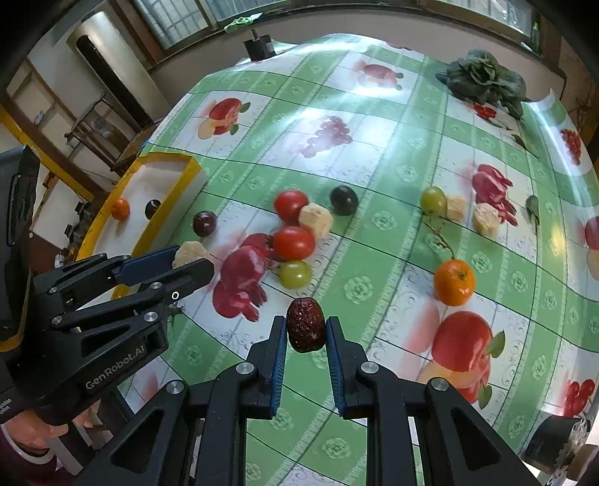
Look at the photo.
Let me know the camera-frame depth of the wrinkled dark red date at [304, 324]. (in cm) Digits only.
11.1
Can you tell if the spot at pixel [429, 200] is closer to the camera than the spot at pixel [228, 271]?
yes
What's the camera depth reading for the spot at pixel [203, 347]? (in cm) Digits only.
19.7
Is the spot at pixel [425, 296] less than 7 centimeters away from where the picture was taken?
no
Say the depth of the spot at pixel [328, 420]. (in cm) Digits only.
15.1
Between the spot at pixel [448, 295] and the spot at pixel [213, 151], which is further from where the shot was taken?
spot at pixel [213, 151]
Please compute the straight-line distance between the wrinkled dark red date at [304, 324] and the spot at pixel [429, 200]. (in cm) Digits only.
15.7
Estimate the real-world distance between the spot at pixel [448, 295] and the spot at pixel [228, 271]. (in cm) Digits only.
19.6
